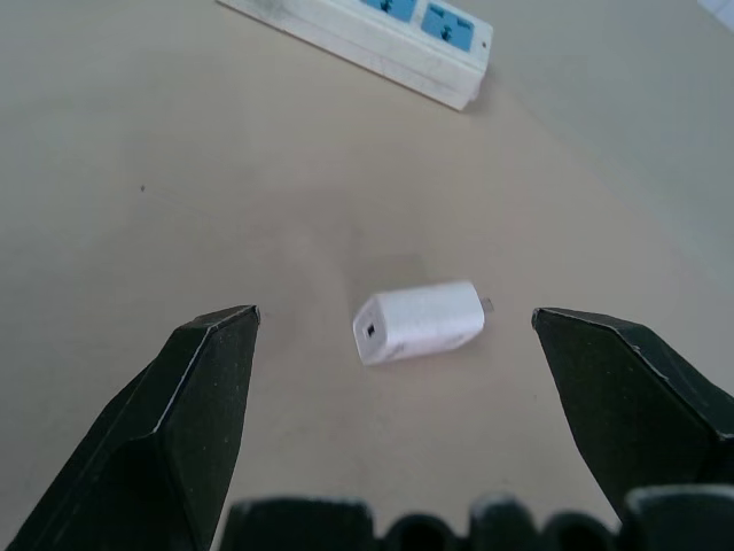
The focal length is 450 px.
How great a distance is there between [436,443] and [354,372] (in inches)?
1.80

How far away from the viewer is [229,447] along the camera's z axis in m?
0.08

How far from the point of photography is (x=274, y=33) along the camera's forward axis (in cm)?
28.1

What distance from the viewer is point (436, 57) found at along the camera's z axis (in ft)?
0.91

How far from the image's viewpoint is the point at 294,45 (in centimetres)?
28.3

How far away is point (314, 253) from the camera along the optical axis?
0.22 metres

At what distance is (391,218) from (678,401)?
194mm

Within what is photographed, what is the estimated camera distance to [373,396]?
19.5cm

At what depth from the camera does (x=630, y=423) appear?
0.07m

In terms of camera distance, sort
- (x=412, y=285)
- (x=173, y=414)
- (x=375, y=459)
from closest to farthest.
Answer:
(x=173, y=414) → (x=375, y=459) → (x=412, y=285)

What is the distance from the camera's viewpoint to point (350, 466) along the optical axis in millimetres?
177

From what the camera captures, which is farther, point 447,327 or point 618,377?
point 447,327

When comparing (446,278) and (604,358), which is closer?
(604,358)

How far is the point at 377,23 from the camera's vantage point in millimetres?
266

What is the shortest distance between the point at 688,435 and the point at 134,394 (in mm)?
76

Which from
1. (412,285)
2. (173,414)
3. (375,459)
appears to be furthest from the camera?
(412,285)

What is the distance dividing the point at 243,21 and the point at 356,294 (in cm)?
19.0

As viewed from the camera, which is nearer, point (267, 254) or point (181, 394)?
point (181, 394)

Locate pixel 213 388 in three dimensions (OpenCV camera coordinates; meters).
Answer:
(-0.024, 0.019, 0.074)

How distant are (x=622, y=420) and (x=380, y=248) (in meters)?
0.17

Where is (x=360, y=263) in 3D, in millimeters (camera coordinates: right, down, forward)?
(0, -6, 227)

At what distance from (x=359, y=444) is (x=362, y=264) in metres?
0.09

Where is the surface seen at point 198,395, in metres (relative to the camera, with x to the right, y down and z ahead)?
(-0.025, 0.018, 0.068)
